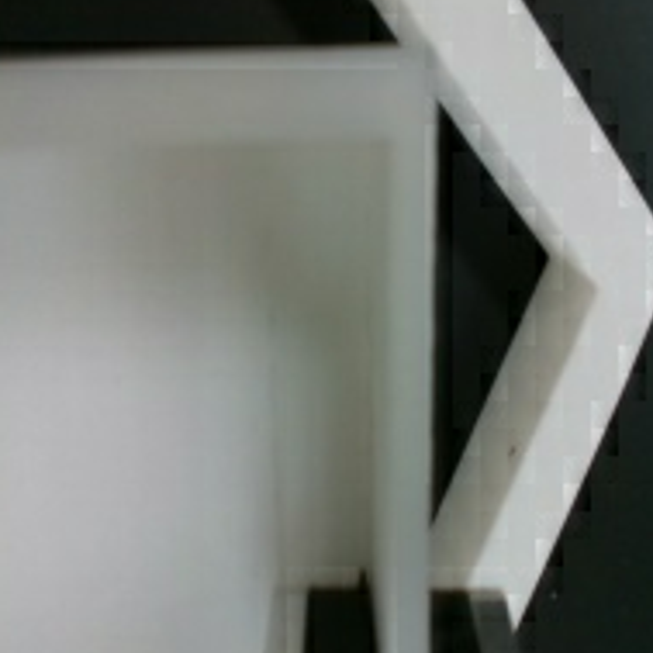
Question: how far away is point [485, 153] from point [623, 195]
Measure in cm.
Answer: 4.1 cm

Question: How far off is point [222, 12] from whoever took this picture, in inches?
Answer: 6.6 in

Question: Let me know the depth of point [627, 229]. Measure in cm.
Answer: 16.4 cm

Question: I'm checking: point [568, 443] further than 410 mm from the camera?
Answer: no

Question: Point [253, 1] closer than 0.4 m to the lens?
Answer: yes

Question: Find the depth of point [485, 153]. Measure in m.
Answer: 0.175 m

